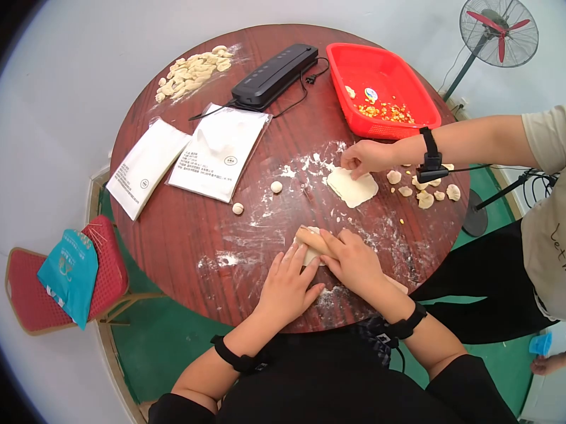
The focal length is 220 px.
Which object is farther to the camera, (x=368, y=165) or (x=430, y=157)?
(x=368, y=165)

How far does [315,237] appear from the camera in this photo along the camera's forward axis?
40.0cm

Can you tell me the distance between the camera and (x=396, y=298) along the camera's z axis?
0.298 metres

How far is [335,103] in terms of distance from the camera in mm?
531

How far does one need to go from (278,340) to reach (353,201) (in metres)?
0.320

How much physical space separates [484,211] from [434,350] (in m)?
1.266

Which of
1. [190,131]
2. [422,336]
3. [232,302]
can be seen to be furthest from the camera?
[190,131]

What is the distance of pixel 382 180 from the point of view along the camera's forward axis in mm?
465

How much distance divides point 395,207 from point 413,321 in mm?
260

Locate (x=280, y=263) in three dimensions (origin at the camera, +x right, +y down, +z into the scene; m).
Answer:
(-0.005, 0.092, 0.380)

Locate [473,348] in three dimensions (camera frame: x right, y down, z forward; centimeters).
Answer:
(101.2, 77.2, 66.8)

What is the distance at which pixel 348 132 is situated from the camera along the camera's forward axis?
505 mm

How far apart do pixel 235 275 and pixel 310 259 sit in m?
0.148

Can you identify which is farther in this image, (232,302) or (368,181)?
(368,181)

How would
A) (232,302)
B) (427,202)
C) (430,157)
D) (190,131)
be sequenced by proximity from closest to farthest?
(430,157) → (232,302) → (427,202) → (190,131)

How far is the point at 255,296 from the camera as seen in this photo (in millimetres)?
390

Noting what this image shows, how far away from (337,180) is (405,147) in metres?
0.166

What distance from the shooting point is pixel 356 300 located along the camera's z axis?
0.386m

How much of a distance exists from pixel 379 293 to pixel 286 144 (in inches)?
14.80

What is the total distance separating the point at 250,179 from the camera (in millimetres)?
466

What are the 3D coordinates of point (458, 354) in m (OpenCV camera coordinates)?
(0.264, 0.227, 0.201)

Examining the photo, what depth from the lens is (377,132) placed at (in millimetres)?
456

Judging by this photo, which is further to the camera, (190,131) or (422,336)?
(190,131)
